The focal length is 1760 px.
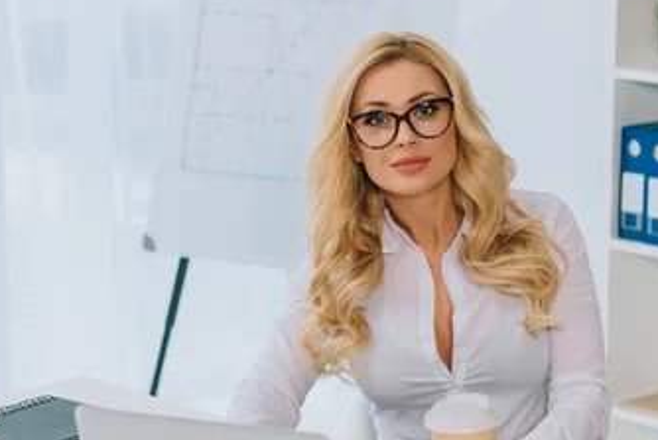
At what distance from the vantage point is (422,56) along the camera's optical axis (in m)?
2.62

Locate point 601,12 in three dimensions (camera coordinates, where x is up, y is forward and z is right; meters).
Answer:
(0.50, 4.28, 0.66)

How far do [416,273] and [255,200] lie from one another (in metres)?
1.27

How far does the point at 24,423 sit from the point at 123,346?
2143 mm

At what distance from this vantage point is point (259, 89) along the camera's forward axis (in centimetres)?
388

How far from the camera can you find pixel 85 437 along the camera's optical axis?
2.01 m

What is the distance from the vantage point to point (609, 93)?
3.63 m

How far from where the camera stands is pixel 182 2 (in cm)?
399

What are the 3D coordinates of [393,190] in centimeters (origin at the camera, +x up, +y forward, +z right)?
(4, 260, 9)

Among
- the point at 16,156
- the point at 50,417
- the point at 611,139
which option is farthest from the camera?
the point at 16,156

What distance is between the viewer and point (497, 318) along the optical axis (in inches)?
103

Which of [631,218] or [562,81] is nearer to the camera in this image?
[631,218]

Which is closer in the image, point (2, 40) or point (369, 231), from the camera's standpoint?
point (369, 231)

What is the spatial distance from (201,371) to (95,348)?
0.47 meters

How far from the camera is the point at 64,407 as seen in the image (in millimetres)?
2611

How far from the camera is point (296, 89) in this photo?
3.85 metres

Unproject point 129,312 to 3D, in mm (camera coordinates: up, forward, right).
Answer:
(-247, 4693, -533)

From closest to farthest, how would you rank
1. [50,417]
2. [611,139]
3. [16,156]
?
[50,417] < [611,139] < [16,156]

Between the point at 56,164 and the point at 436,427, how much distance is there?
2496 mm

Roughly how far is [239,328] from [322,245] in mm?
2447

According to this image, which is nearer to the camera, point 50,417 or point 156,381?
point 50,417

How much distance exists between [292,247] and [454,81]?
131 centimetres

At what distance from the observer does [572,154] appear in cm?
444
